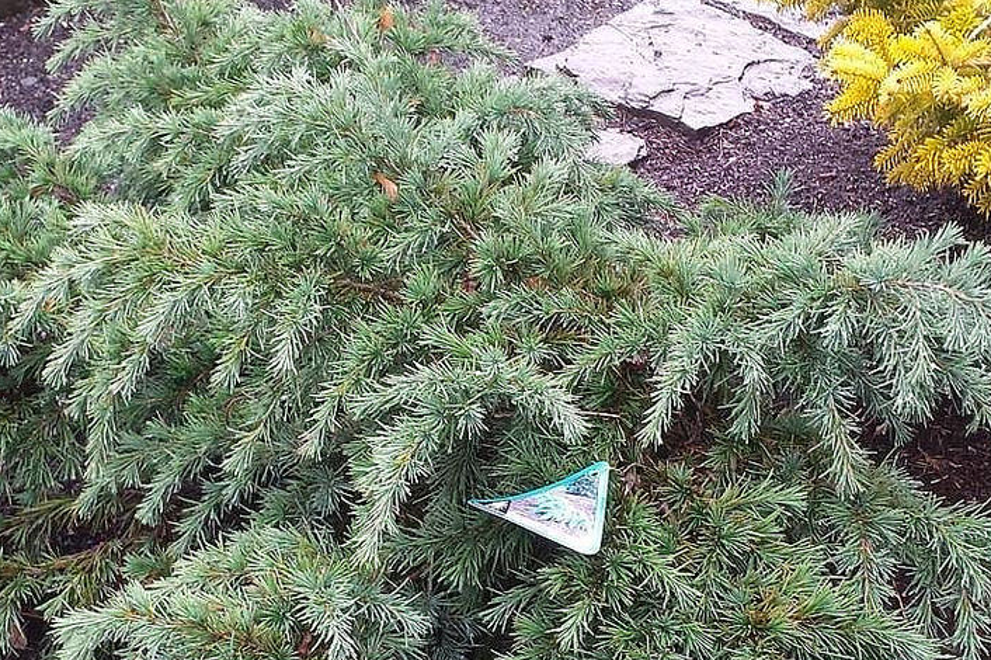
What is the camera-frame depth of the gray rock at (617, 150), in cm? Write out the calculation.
Opposite edges: (592, 138), (645, 154)
True span parallel to the image plane ~ 16.4 cm
Span in pixels = sqrt((645 - 592)**2 + (154 - 138)**2) = 55 px
Focal length ~ 1210 px
Distance from the camera = focal length * true span / span in pixels = 1210 * 16.4 / 55 = 360.8 cm
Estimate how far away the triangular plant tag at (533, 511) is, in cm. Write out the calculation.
Opposite edges: (472, 508), (610, 467)
True span parallel to the image plane ~ 19.1 cm
Span in pixels = sqrt((610 - 472)**2 + (508 - 467)**2) = 144 px
Distance from the camera = focal length * true span / span in pixels = 1210 * 19.1 / 144 = 160.5 cm
